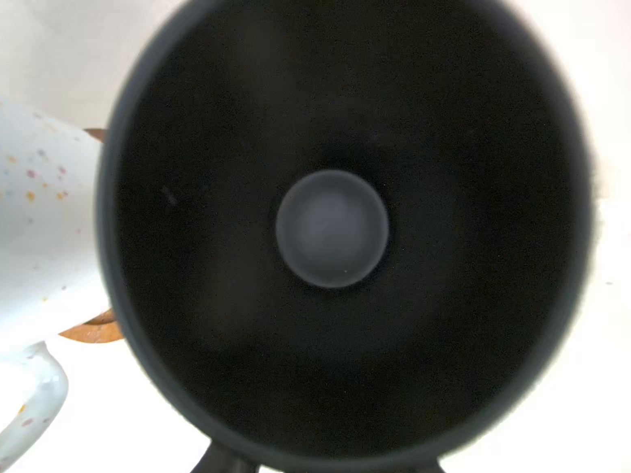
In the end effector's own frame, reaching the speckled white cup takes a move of 83 millimeters left, 43 millimeters up and 3 millimeters forward.
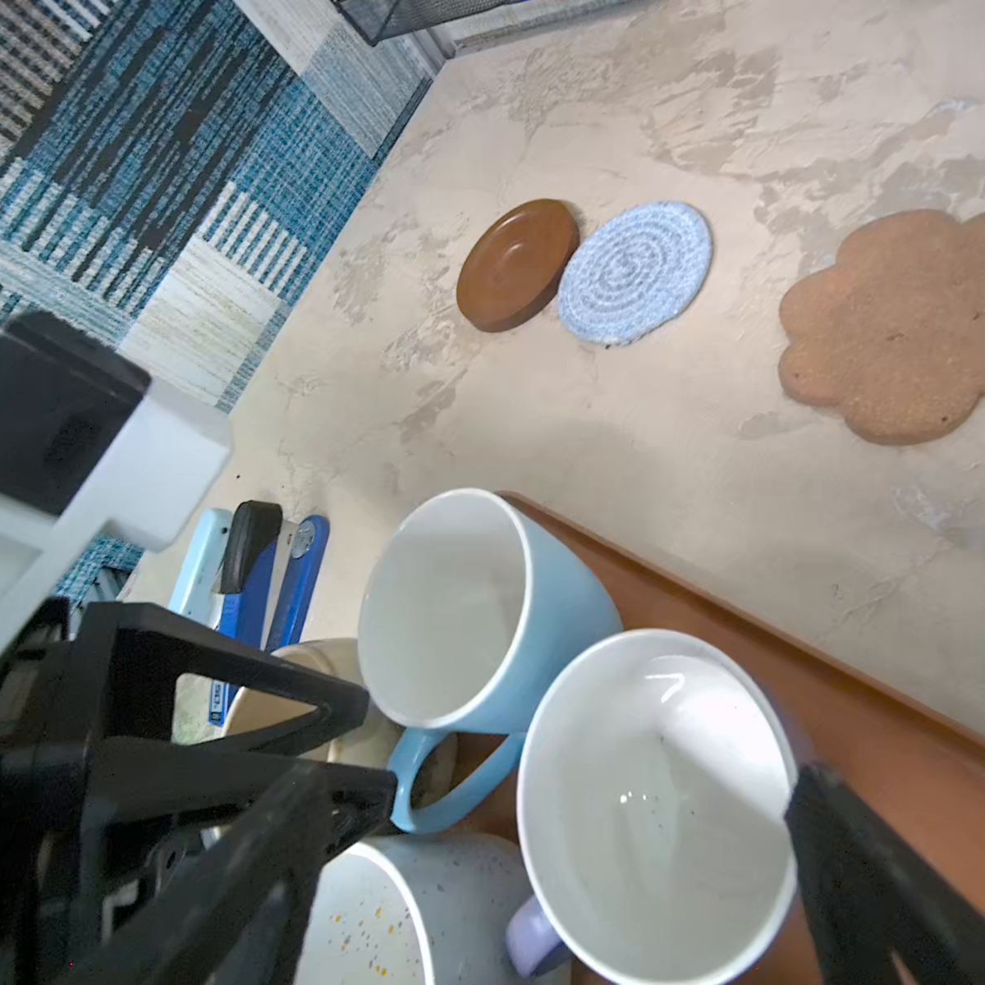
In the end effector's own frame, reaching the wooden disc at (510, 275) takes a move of 32 millimeters left, 30 millimeters up and 391 millimeters forward.
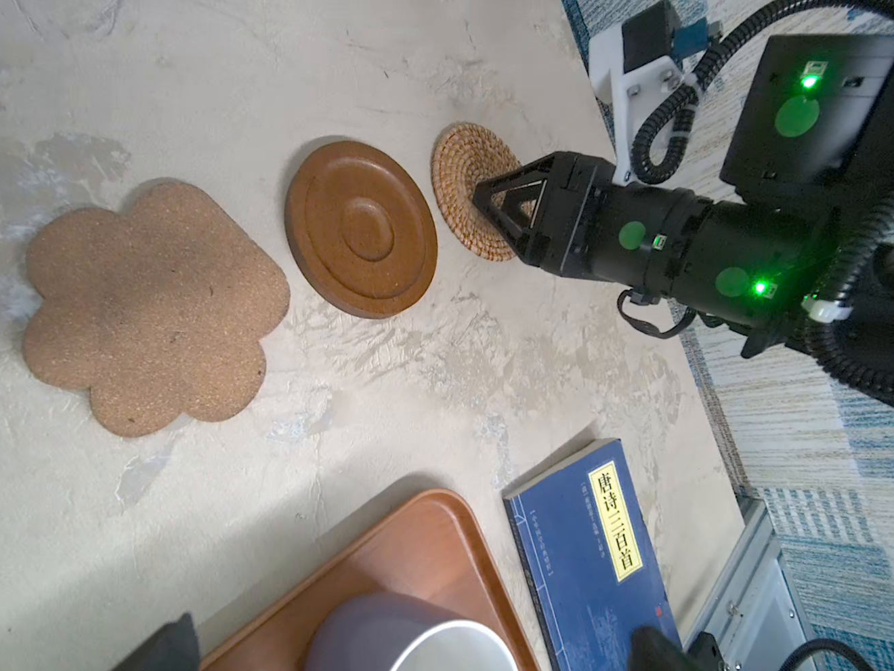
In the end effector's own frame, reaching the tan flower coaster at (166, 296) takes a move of 122 millimeters left, 23 millimeters up and 170 millimeters forward.
